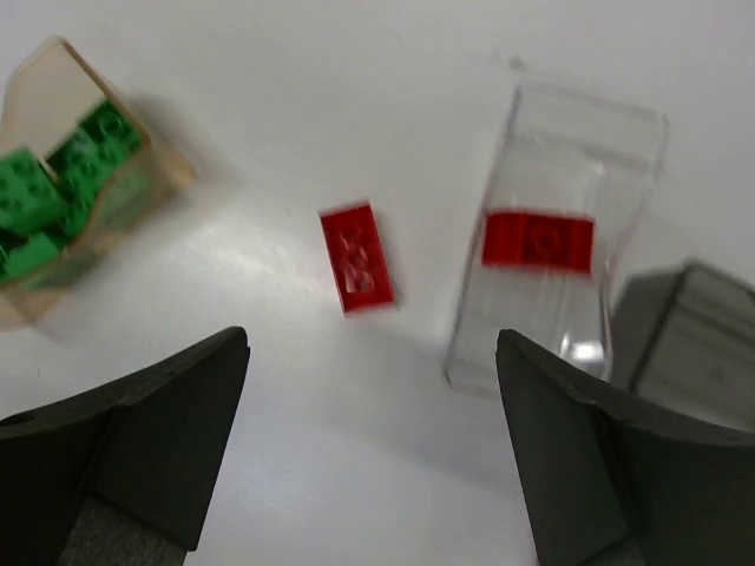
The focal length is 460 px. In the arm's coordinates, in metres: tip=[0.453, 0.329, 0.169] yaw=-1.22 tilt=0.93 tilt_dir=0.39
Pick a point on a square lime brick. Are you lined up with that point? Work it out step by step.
Square lime brick: pixel (32, 205)
Where the gripper would land if lowered vertically: (392, 323)
Gap right in the image ≈ -0.204 m
Gap up in the image ≈ 0.066 m
Image right, in the arm's axes = (cos(yaw), sin(yaw)) = (cos(-1.22), sin(-1.22)) = (0.344, -0.939)
Image up, in the arm's axes = (-sin(yaw), cos(yaw)) = (0.939, 0.344)
Move = gap right × image right + gap up × image up = -0.204 × (0.344, -0.939) + 0.066 × (0.939, 0.344) = (-0.008, 0.214) m
Goal = tip + move = (0.453, 0.329) + (-0.008, 0.214) = (0.445, 0.543) m
Distance to move = √((-0.008)² + 0.214²) = 0.214 m
Lined up (within 0.02 m)? 0.214 ≥ 0.02, so no
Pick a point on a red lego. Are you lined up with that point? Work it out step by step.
Red lego: pixel (352, 241)
Where the gripper would land if lowered vertically: (392, 323)
Gap right in the image ≈ -0.024 m
Gap up in the image ≈ 0.049 m
Image right, in the arm's axes = (cos(yaw), sin(yaw)) = (cos(-1.22), sin(-1.22)) = (0.344, -0.939)
Image up, in the arm's axes = (-sin(yaw), cos(yaw)) = (0.939, 0.344)
Move = gap right × image right + gap up × image up = -0.024 × (0.344, -0.939) + 0.049 × (0.939, 0.344) = (0.038, 0.039) m
Goal = tip + move = (0.453, 0.329) + (0.038, 0.039) = (0.491, 0.368) m
Distance to move = √(0.038² + 0.039²) = 0.054 m
Lined up (within 0.02 m)? 0.054 ≥ 0.02, so no
